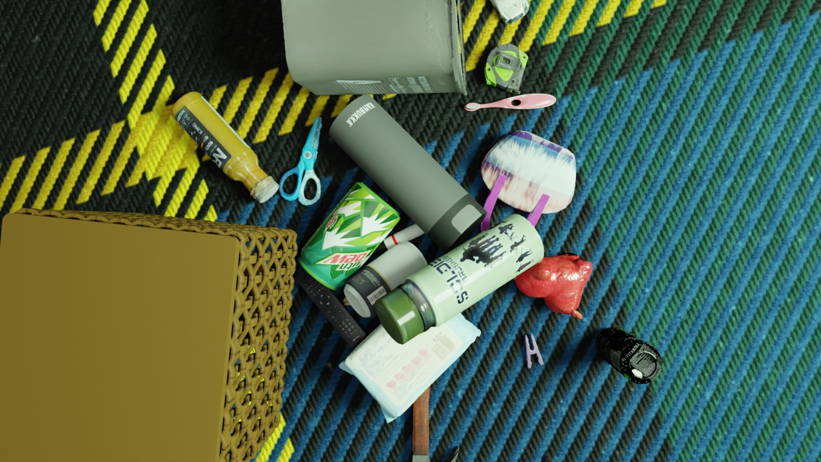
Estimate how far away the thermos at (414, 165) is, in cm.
83.0
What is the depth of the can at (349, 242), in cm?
84.7
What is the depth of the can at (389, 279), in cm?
84.1
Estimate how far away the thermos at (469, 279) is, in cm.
77.1
